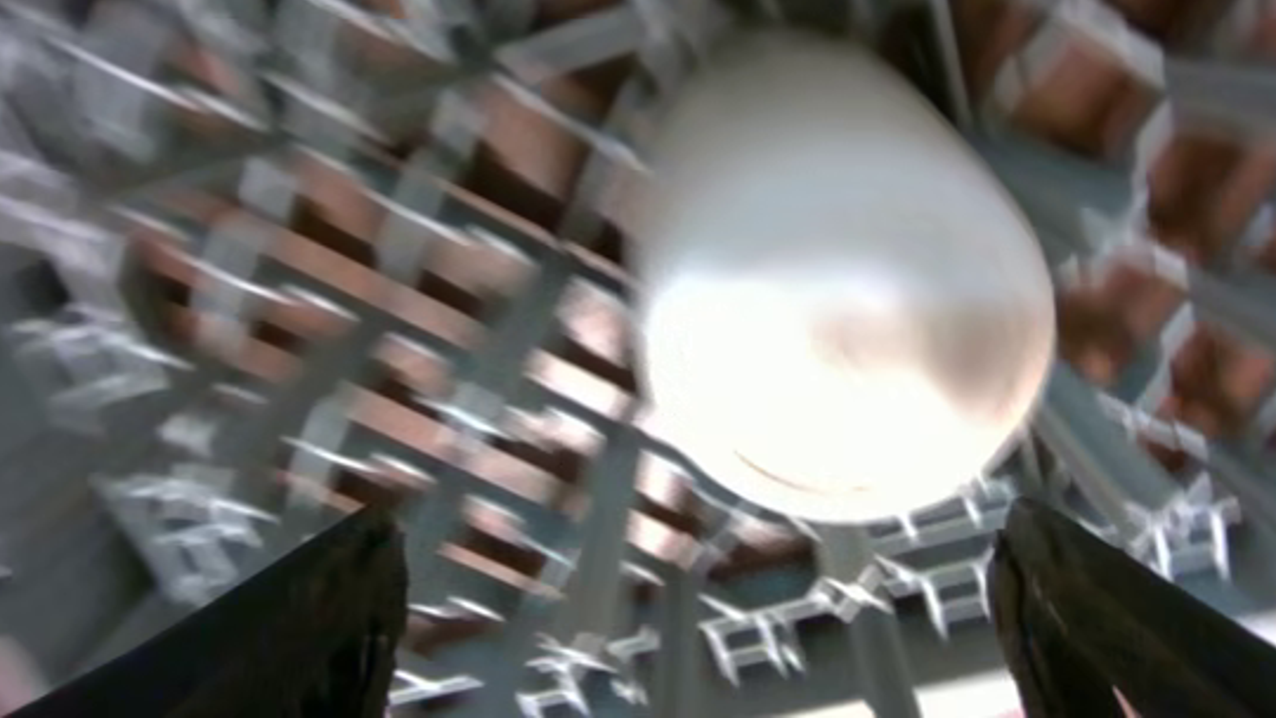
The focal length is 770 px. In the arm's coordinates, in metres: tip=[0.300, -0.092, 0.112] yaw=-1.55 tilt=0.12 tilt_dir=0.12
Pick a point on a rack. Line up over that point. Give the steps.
Rack: at (294, 223)
Going straight down, the gripper lands at: (692, 286)
Gap right in the image ≈ -0.112 m
Gap up in the image ≈ 0.014 m
Image right, in the arm's axes = (cos(yaw), sin(yaw)) = (cos(-1.55), sin(-1.55)) = (0.021, -1.000)
Image up, in the arm's axes = (-sin(yaw), cos(yaw)) = (1.000, 0.021)
Move = gap right * image right + gap up * image up = -0.112 * (0.021, -1.000) + 0.014 * (1.000, 0.021) = (0.012, 0.112) m
New position = tip + move = (0.300, -0.092) + (0.012, 0.112) = (0.312, 0.020) m
Distance to move = sqrt(0.012^2 + 0.112^2) = 0.113 m
Lined up already (within 0.02 m)? 0.113 >= 0.02, so no
